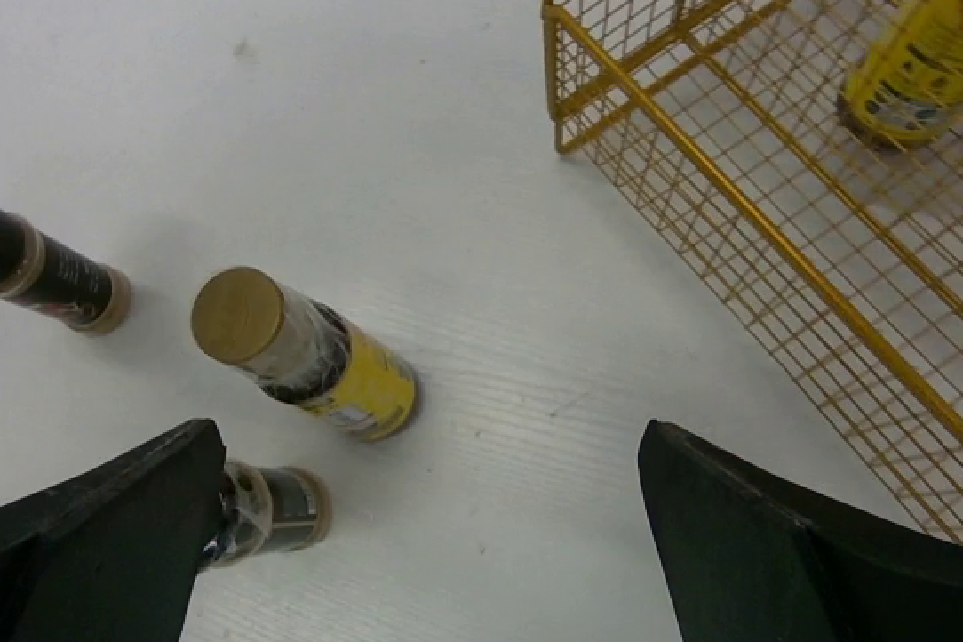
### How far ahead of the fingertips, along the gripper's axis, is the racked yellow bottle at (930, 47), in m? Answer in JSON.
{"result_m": 0.141}

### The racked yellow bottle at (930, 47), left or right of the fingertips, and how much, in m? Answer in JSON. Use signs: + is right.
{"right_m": 0.165}

